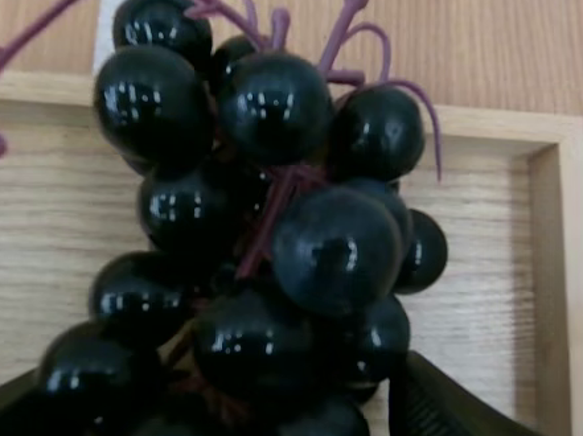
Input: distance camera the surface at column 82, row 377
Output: 0.083 meters
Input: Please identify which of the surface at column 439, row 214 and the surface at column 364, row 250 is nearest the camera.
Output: the surface at column 364, row 250
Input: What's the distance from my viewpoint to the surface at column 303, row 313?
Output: 0.087 meters
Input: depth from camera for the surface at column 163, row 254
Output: 0.100 meters
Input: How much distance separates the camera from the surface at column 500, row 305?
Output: 0.139 meters
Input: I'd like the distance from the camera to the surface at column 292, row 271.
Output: 0.081 meters
